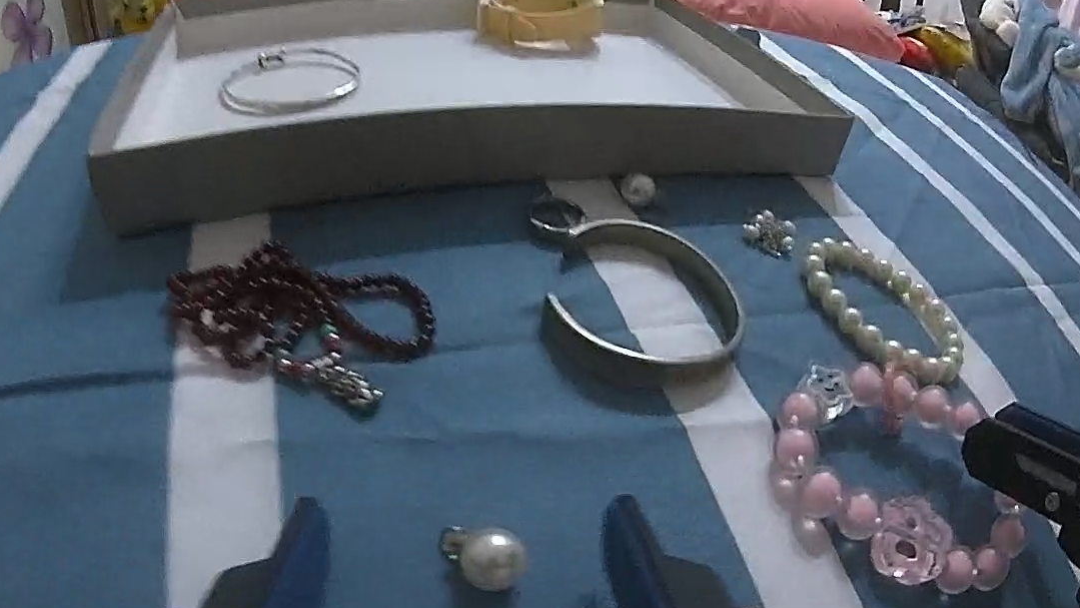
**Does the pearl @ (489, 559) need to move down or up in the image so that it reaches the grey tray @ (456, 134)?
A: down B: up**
B

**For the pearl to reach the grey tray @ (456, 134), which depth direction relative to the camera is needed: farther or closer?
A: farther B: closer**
A

